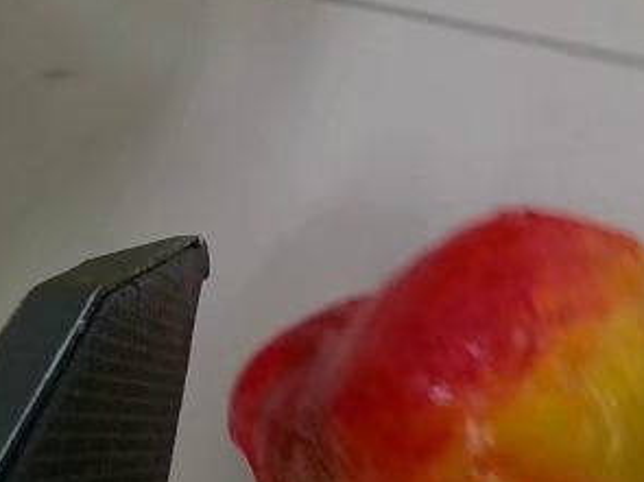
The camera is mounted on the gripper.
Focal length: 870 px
Checking the spot at (302, 415) against the spot at (33, 476), the farther from the camera turns out to be the spot at (302, 415).
Checking the spot at (426, 40) against the spot at (112, 319), the farther from the camera turns out to be the spot at (426, 40).
Checking the red-and-yellow fruit at (494, 439) against the spot at (252, 57), the farther from the camera turns out to be the spot at (252, 57).
The distance from the camera to the spot at (134, 395) is 8.2 cm.
A string stretched from the red-and-yellow fruit at (494, 439) to the spot at (134, 395) would measure 3.6 cm.
From where the picture was taken, the spot at (520, 278) is about 9.8 cm away.
The distance separating the spot at (33, 476) and the spot at (520, 278) is roughly 5.6 cm.
The straight-line distance between the spot at (112, 319) and the spot at (302, 415) is 3.9 cm.
